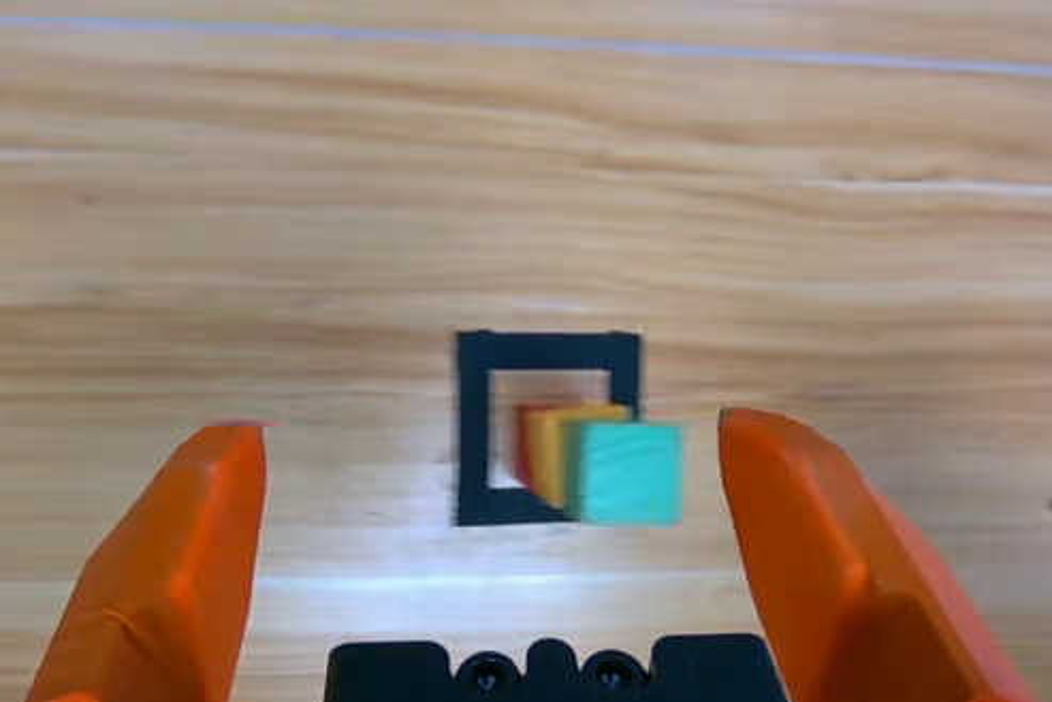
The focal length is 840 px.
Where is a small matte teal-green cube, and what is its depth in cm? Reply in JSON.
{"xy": [626, 468], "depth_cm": 37.3}
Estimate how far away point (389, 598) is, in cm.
44.2
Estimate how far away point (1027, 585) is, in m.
0.478
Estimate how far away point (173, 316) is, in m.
0.428
